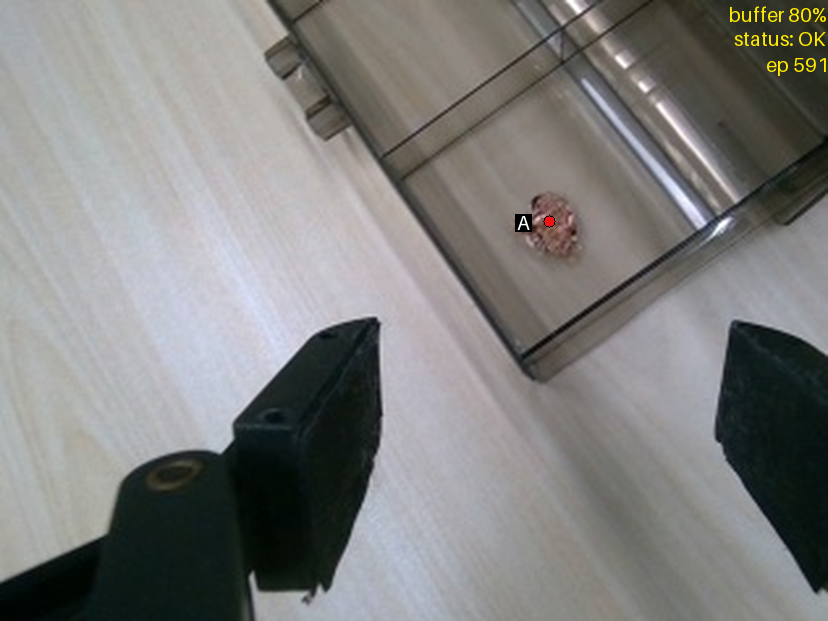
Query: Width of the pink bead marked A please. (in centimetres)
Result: around 1.8 cm
